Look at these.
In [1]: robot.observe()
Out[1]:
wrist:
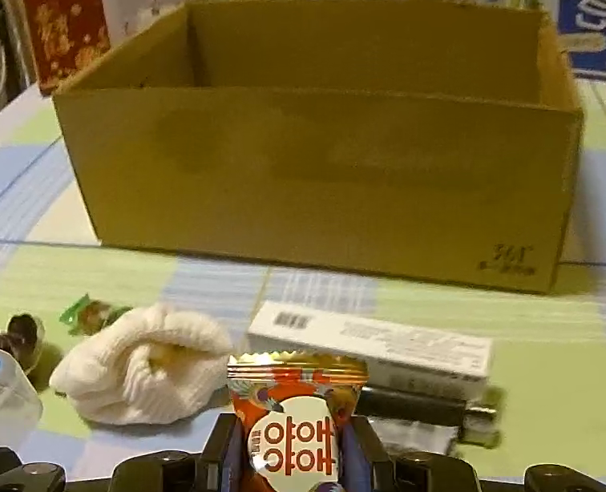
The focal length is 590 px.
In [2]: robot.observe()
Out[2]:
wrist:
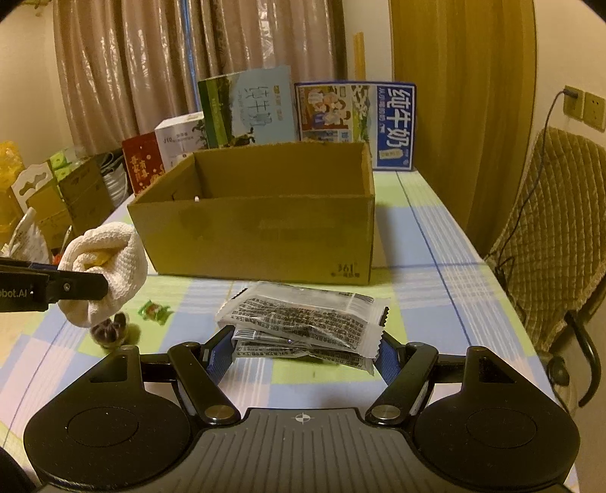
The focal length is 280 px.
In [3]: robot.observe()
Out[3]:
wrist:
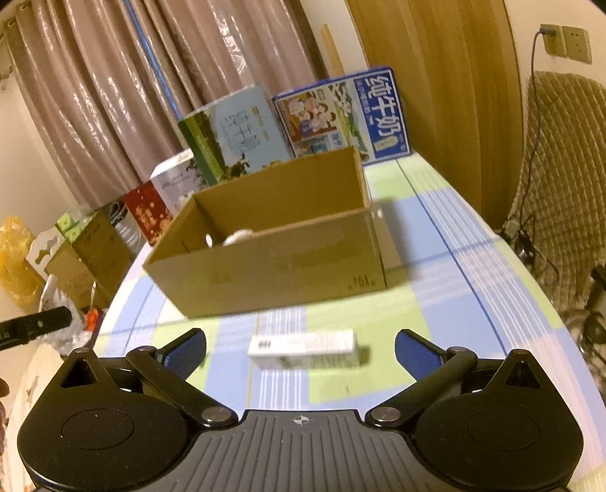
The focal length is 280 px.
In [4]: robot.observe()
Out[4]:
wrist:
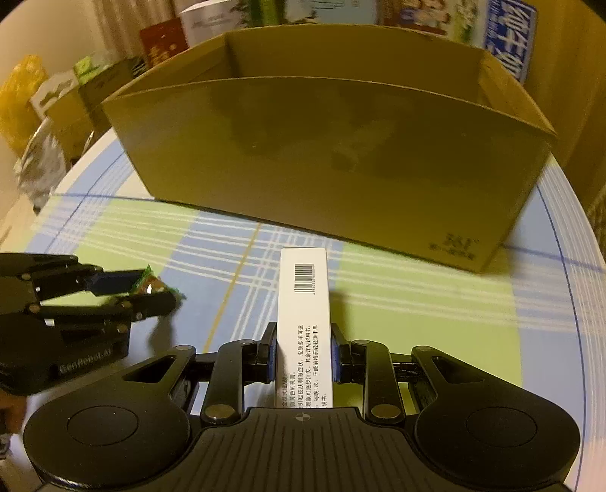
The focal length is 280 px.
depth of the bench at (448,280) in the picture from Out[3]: 34.5 centimetres
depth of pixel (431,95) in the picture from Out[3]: 65.1 centimetres
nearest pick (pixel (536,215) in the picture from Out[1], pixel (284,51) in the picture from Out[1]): pixel (536,215) in the picture from Out[1]
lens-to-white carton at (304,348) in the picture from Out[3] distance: 29.9 centimetres
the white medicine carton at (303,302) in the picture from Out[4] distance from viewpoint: 12.9 centimetres
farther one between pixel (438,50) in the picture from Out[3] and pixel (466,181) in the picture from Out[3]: pixel (466,181) in the picture from Out[3]
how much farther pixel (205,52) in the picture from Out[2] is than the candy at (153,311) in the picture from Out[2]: 78.1 centimetres
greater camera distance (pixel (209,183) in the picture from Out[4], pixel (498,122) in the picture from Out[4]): pixel (209,183) in the picture from Out[4]
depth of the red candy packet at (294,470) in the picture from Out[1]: 12.4 centimetres
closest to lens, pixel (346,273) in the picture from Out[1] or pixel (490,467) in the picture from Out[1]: pixel (490,467) in the picture from Out[1]
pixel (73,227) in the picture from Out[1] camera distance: 47.3 centimetres
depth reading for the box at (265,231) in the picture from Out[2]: 33.3 centimetres
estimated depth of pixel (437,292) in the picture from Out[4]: 19.0 centimetres
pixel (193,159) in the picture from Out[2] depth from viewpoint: 49.4 centimetres
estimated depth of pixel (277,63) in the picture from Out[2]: 118.5 centimetres
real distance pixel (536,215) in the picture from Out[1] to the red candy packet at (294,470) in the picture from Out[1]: 26.0 centimetres
